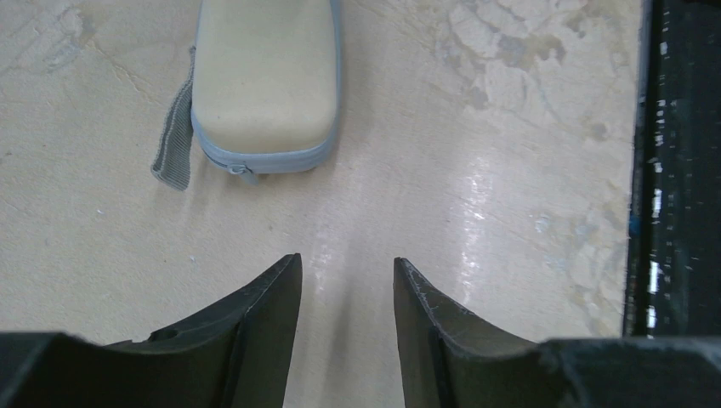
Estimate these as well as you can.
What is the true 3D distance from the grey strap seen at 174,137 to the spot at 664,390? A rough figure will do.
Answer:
18 centimetres
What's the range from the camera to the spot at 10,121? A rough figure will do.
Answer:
21 centimetres
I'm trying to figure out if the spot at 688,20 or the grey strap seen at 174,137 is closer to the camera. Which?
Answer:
the grey strap seen at 174,137
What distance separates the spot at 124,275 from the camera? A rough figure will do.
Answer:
19 centimetres
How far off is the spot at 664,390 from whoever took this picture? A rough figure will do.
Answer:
3 centimetres
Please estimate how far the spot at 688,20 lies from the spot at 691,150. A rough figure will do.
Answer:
10 centimetres
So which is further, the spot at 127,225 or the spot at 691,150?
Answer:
the spot at 691,150
